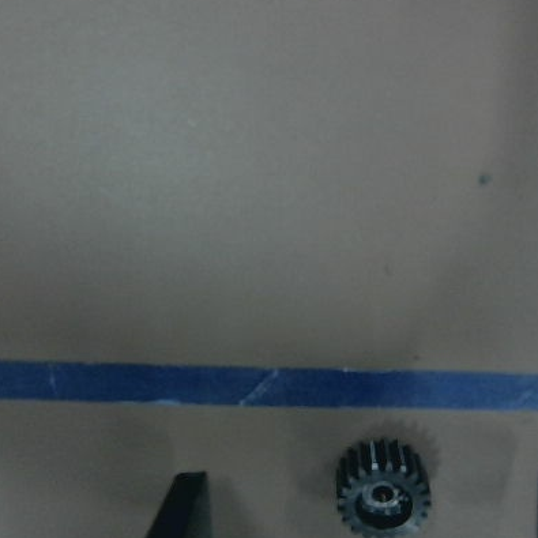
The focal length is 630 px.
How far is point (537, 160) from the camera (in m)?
0.13
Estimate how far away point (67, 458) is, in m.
0.15
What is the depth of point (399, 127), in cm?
13.1
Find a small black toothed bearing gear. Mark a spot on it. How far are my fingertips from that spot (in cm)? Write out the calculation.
Where the fingertips would meet: pixel (371, 491), depth ≈ 16.0 cm
Small black toothed bearing gear: pixel (383, 491), depth ≈ 14.9 cm
Ahead = object depth − fingertip depth = 14.9 − 16.0 = -1.1 cm
Right of the fingertips ≈ 0.2 cm
Down from the fingertips ≈ -0.4 cm
Total distance = √(ahead² + right² + down²) = √((-1.1)² + 0.2² + (-0.4)²) = 1.2 cm
